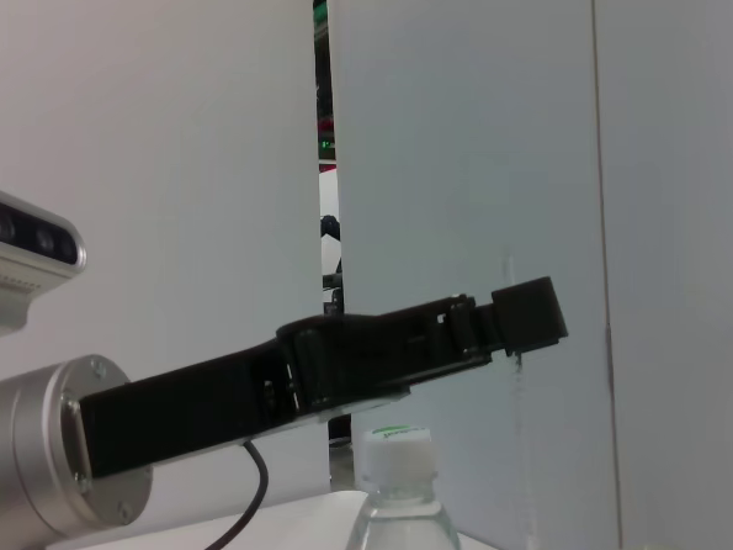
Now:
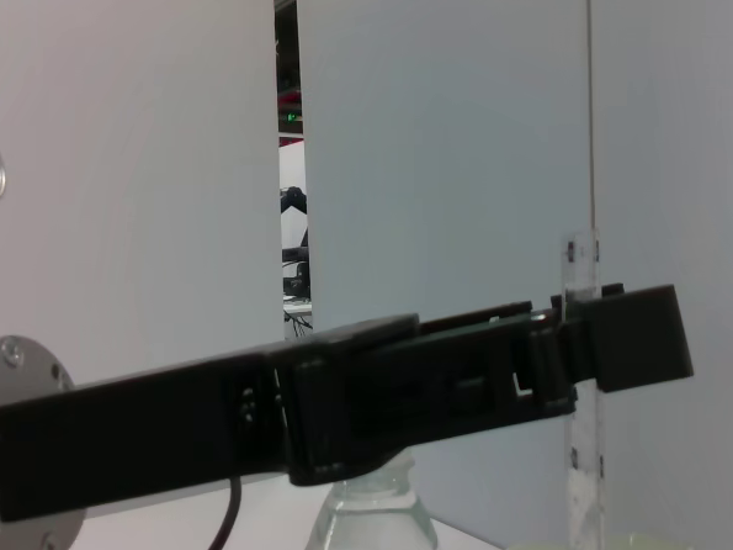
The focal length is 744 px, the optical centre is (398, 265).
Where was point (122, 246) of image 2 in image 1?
[174, 281]
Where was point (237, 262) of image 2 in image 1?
[278, 294]
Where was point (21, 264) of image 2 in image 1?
[84, 300]
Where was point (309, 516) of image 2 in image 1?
[348, 533]
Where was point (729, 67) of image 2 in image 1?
[723, 115]
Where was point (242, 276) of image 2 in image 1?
[282, 307]
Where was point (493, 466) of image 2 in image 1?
[519, 485]
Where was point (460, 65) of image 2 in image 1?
[481, 112]
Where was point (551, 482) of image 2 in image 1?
[573, 499]
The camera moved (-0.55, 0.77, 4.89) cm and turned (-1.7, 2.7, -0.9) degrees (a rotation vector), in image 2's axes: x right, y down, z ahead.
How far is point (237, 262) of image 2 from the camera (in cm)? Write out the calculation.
In image 1: (278, 294)
Lens distortion: small
With the camera's turn undone = (278, 294) rotated by (1.7, -2.7, 0.9) degrees = (242, 270)
Shift in y = 270 - 262 = 8 px, too small to triangulate
Estimated depth ≈ 78.6 cm
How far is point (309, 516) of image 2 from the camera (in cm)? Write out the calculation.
In image 1: (348, 533)
Lens distortion: small
With the camera's turn undone = (348, 533) rotated by (1.7, -2.7, 0.9) degrees = (309, 508)
Shift in y = 508 - 516 = -8 px, too small to triangulate
Estimated depth ≈ 68.9 cm
